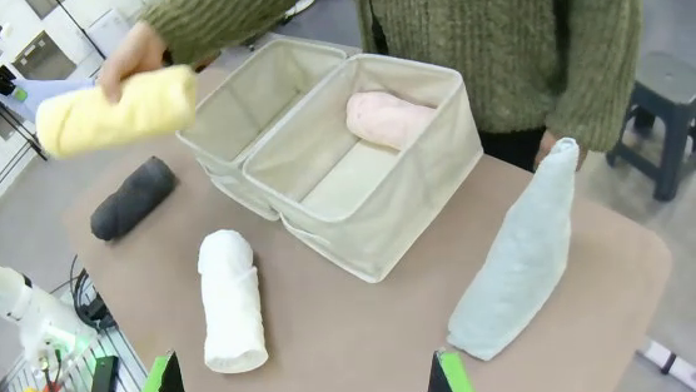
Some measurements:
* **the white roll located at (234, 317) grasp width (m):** 0.081
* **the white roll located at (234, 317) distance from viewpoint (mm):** 591
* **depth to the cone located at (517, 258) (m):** 0.427
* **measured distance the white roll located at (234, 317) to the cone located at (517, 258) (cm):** 35.7
